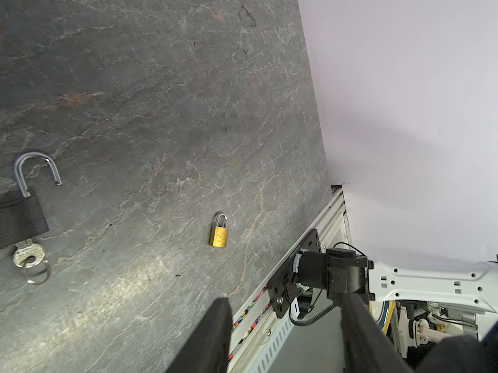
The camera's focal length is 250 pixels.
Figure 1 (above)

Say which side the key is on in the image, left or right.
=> Left
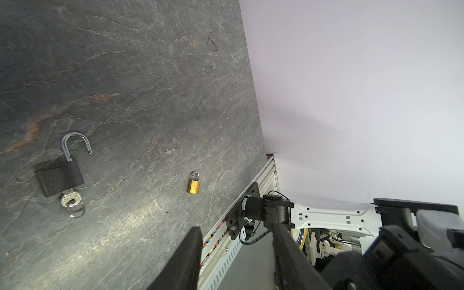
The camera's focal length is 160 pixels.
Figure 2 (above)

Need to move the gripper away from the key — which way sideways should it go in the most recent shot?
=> Right
